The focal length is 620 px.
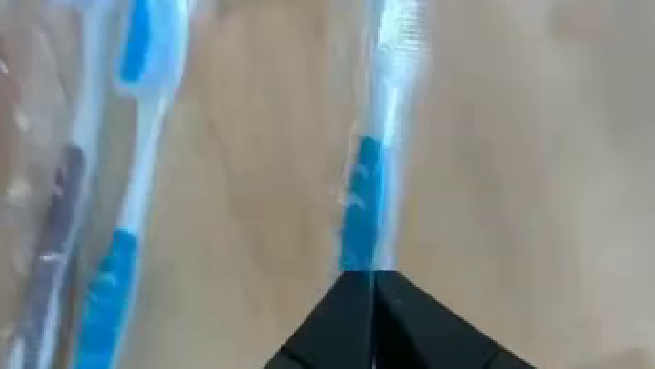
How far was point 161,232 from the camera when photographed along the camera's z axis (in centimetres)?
16.3

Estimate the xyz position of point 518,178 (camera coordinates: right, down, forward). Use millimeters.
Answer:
(51, -1, 168)

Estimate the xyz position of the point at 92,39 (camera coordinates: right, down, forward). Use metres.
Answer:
(-0.062, -0.038, 0.164)

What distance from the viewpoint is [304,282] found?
164 mm

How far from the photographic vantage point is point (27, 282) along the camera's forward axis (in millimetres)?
160

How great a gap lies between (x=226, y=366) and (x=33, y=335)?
0.051 meters

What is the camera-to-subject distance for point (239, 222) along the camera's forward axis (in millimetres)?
164

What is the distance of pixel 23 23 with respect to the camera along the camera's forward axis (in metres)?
0.164

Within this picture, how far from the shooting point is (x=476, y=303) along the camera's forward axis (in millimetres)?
165

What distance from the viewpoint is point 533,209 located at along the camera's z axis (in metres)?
0.168

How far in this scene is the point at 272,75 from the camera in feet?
0.545

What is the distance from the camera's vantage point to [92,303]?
6.32 inches

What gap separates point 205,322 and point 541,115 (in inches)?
4.14

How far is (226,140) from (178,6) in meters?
0.038

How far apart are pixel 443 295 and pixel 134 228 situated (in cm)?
8.3

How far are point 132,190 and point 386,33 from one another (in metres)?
0.079

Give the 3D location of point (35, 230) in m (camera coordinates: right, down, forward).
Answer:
(-0.076, 0.012, 0.161)

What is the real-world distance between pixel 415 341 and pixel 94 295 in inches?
4.37
